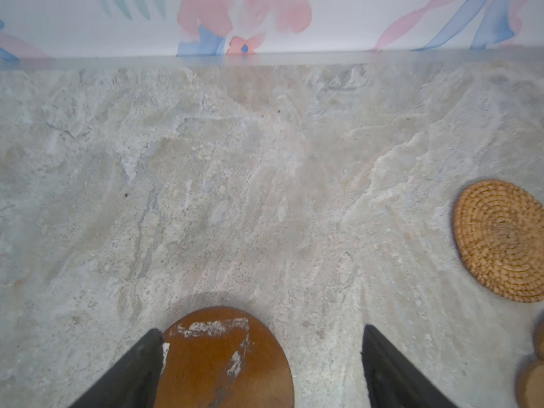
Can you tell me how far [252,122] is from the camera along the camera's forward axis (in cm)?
22.4

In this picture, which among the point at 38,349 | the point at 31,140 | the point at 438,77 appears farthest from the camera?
the point at 438,77

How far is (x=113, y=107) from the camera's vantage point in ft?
0.678

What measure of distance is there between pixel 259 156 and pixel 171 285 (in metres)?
0.128

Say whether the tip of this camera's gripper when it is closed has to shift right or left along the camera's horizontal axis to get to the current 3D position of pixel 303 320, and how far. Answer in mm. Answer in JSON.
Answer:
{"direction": "right", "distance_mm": 30}

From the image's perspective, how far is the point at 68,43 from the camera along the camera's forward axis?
22.1cm

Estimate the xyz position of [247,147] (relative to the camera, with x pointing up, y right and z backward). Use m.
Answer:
(0.049, -0.024, -0.215)

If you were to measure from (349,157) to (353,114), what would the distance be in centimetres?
4.8

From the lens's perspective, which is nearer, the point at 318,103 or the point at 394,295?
the point at 394,295

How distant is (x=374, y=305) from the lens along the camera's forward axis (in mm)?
191

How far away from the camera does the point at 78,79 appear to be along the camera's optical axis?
0.209 meters

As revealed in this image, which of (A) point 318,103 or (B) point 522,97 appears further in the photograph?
(B) point 522,97

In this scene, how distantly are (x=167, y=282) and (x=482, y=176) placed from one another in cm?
31.7

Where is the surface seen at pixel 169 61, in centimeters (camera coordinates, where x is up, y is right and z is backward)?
(14.0, -10.8, -23.7)

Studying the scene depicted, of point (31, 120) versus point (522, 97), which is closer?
point (31, 120)

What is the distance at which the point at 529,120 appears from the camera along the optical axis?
0.276 metres

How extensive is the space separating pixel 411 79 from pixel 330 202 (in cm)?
17.3

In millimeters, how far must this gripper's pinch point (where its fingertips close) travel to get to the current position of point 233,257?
98

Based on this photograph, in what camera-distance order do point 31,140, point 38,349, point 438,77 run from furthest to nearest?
point 438,77 > point 31,140 > point 38,349

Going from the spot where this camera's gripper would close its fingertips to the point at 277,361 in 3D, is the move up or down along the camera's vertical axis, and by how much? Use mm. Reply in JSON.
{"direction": "down", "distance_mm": 52}

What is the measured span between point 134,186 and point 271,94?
0.155 metres

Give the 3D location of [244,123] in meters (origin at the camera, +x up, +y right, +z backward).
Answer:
(0.073, -0.027, -0.222)

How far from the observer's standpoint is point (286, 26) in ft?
0.816

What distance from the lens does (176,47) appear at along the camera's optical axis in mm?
244

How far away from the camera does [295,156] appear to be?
0.220 meters

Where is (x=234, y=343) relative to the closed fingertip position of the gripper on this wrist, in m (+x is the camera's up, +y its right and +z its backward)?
(-0.040, -0.021, -0.067)

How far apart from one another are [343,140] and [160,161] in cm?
17.6
